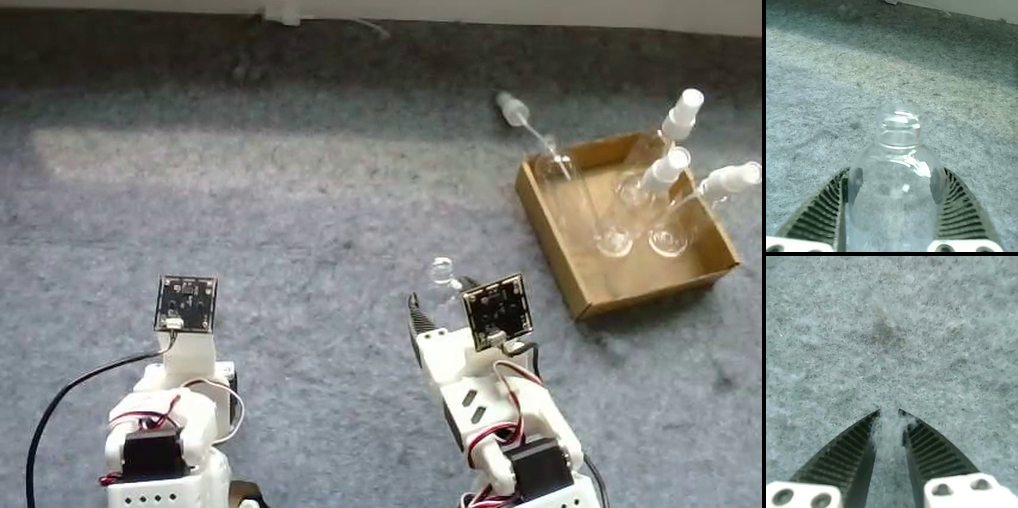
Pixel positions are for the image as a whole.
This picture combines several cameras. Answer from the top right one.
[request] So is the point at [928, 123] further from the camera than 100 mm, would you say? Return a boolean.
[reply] True
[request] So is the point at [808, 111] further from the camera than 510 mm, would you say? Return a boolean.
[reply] False
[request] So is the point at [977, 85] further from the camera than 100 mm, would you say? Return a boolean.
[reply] True
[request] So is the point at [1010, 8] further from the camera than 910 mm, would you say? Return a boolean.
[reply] False
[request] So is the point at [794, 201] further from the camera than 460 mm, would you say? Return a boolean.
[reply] False
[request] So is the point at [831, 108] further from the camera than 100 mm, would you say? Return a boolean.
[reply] True
